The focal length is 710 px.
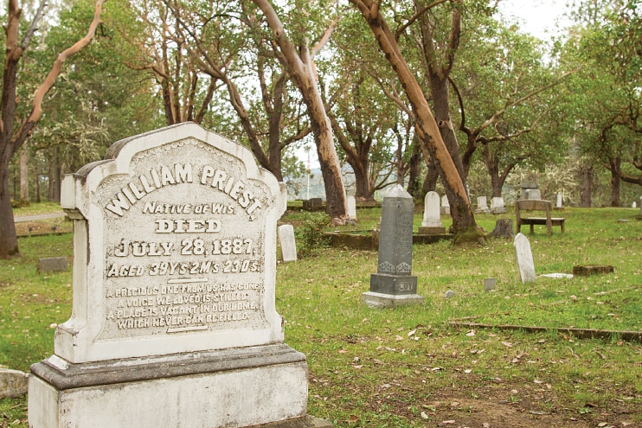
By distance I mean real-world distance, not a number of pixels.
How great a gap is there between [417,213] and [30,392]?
2818 cm

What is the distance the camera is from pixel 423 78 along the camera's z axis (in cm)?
3189

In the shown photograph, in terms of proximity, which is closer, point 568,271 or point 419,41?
point 568,271

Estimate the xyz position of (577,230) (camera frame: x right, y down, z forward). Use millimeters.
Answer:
(7826, 502, 21734)

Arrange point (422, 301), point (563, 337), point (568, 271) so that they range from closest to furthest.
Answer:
point (563, 337)
point (422, 301)
point (568, 271)

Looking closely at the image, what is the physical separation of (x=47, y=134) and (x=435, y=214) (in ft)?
74.0

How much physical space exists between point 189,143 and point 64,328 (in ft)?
4.80

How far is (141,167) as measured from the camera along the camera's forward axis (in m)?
4.70

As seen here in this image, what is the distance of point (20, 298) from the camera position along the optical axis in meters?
12.3

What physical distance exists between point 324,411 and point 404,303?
15.1ft

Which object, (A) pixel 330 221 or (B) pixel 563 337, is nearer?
(B) pixel 563 337

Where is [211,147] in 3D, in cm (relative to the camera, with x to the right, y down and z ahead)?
(-77, -47, 499)

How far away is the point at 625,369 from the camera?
6.60 meters

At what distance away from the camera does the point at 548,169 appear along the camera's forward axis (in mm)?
57781

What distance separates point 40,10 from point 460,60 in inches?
589

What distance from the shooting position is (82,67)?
26.2 m

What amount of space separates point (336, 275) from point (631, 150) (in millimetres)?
32137

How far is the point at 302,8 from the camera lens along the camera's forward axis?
24.7 meters

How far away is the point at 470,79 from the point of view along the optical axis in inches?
1362

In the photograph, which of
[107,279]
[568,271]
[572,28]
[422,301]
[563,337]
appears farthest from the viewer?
[572,28]

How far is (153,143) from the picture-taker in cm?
474

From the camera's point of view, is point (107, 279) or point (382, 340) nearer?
point (107, 279)

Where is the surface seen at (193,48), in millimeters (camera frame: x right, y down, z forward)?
(-5108, -6615, 28516)
